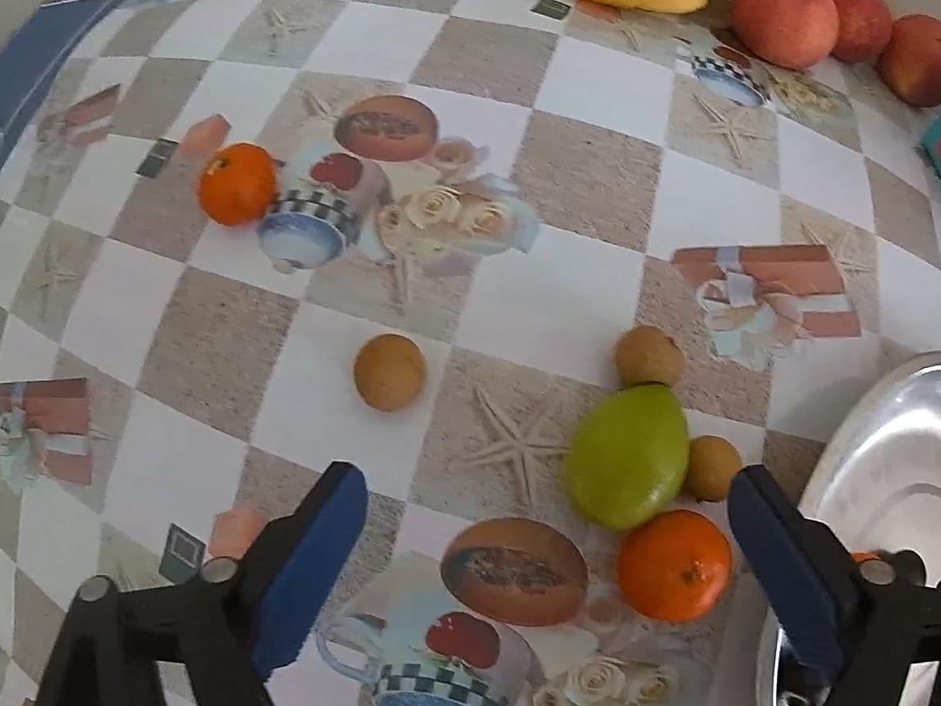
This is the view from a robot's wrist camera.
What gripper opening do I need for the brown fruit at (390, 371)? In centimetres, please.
2.6 cm

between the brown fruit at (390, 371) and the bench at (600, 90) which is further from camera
the bench

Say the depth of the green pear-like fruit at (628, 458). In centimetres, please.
14.9 cm

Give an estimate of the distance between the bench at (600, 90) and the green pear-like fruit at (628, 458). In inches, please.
7.3 in

